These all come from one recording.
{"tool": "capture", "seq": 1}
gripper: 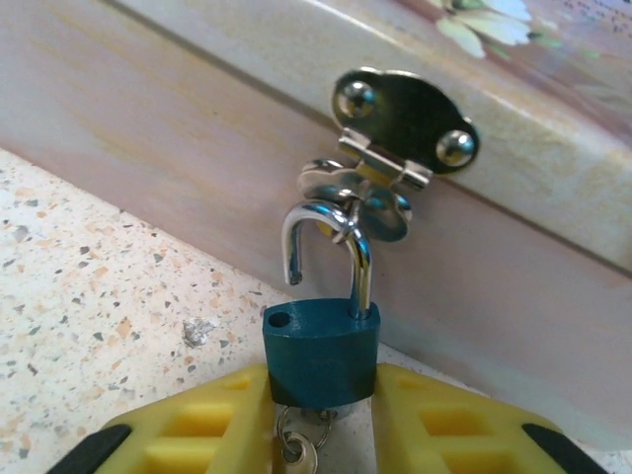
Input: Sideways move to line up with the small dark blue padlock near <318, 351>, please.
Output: 1 mm to the left
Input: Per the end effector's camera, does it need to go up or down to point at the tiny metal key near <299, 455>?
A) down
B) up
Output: A
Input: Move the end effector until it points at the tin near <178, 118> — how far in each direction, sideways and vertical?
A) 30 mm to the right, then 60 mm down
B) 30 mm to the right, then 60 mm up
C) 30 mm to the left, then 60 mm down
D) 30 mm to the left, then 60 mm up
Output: D
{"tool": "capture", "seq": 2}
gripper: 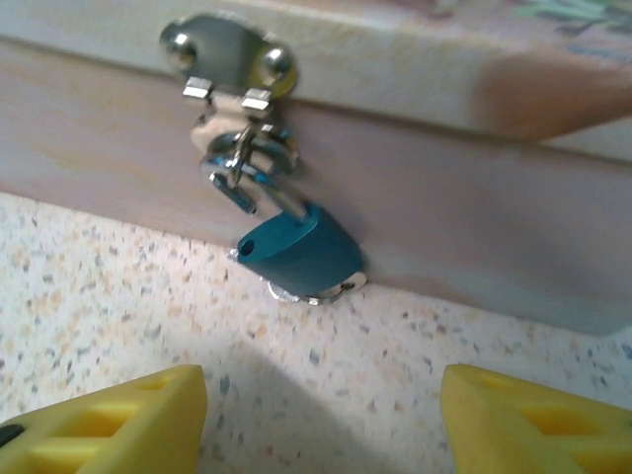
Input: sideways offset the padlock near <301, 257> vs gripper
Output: 5 mm to the left
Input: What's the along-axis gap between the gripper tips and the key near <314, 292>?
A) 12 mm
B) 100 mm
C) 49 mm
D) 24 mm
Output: D
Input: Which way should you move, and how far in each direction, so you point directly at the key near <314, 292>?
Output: 2 mm to the left, then 10 mm up
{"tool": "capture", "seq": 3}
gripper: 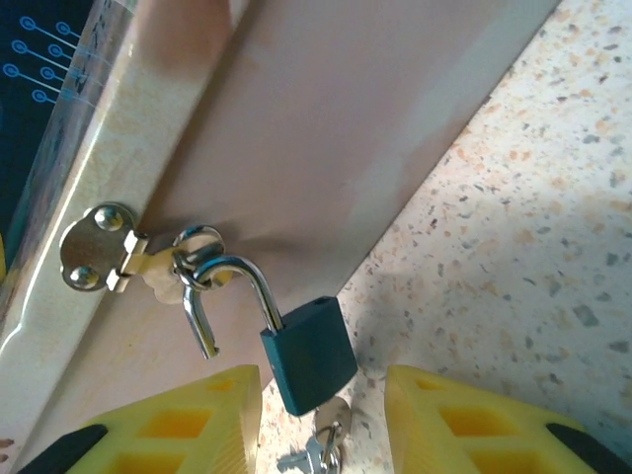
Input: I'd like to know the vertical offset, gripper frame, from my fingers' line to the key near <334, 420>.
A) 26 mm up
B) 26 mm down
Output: B
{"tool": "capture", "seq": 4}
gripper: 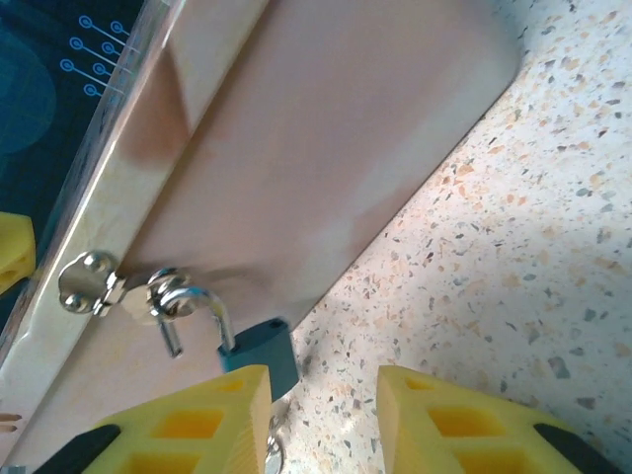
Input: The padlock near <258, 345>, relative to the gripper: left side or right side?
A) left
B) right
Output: A
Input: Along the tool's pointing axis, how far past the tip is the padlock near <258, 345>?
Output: 22 mm
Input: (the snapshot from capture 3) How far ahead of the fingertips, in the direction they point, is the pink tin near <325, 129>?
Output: 27 mm
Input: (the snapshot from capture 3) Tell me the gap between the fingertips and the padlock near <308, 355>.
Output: 9 mm
